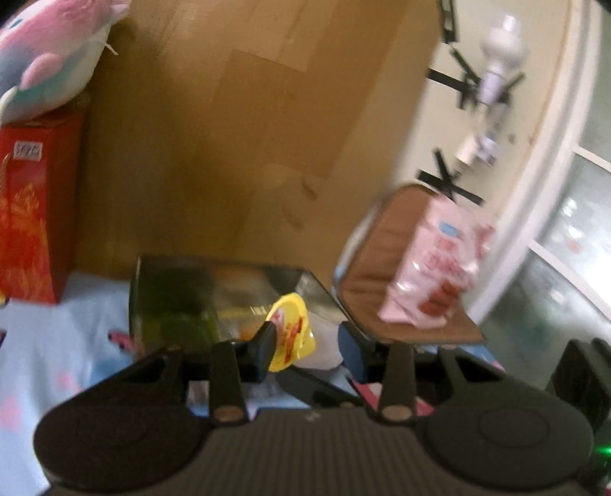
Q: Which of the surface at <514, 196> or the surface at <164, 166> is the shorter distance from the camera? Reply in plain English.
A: Closer: the surface at <164, 166>
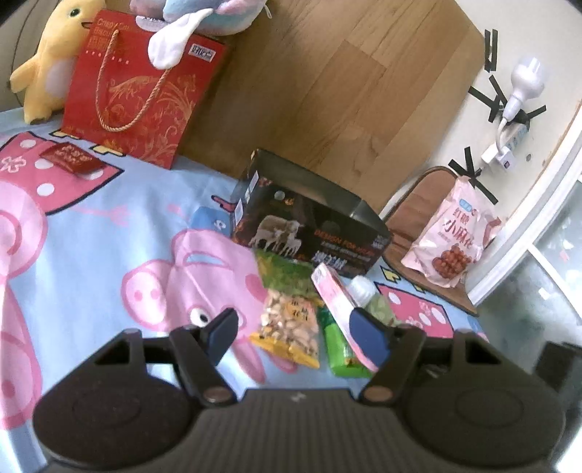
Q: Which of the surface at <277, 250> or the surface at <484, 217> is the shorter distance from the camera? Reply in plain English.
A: Closer: the surface at <277, 250>
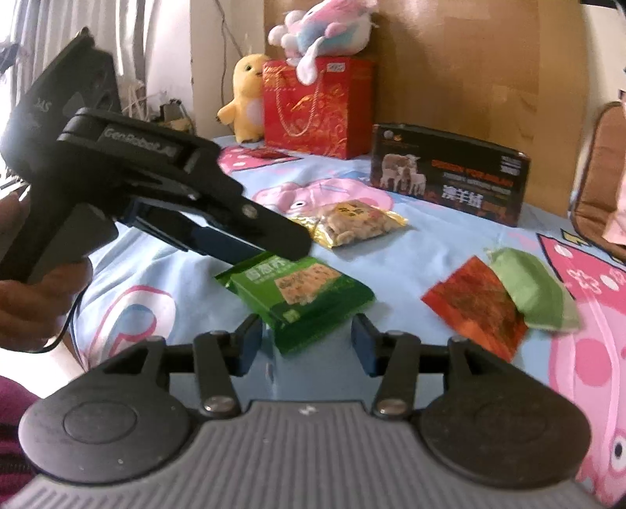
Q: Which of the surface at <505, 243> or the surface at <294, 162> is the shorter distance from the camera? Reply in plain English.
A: Closer: the surface at <505, 243>
